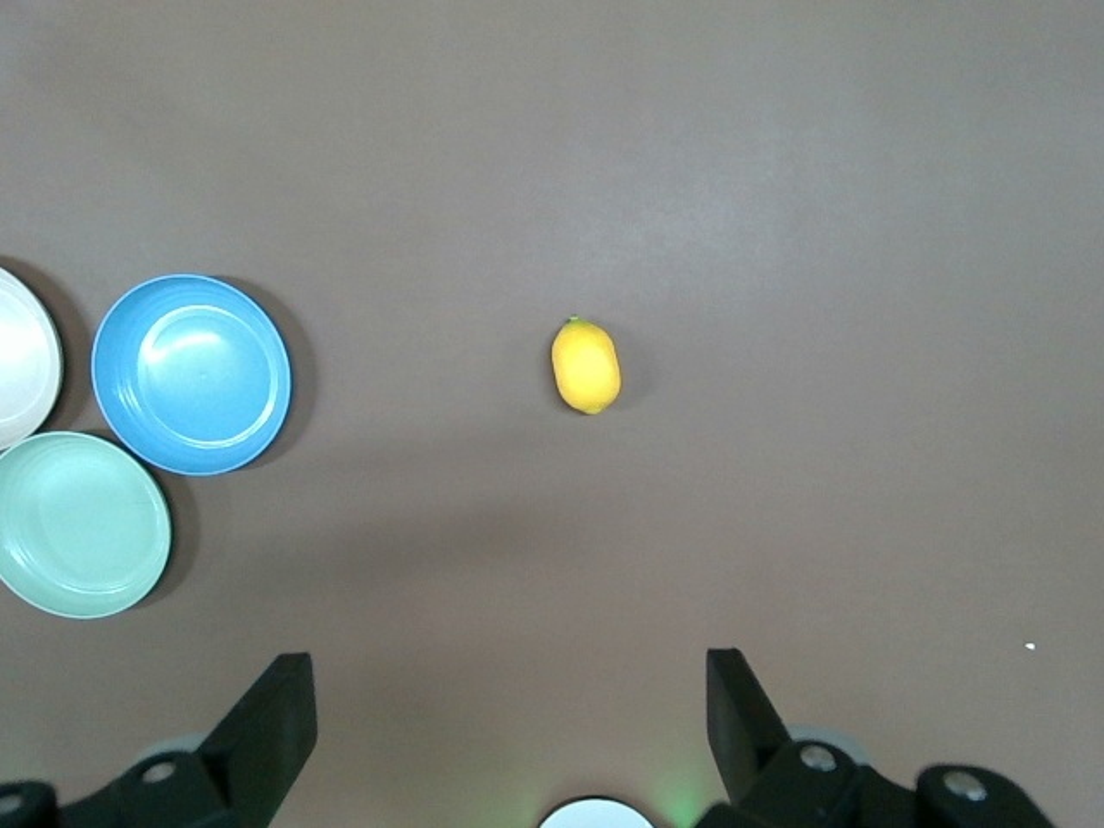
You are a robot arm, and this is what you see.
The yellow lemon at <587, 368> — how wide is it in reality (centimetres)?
5.9 centimetres

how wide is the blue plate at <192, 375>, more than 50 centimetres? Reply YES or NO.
NO

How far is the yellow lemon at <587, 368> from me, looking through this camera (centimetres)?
59.7 centimetres

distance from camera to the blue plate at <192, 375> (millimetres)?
660 millimetres

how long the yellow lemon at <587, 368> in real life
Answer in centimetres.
9.1 centimetres

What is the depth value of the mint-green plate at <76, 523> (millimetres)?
688 millimetres

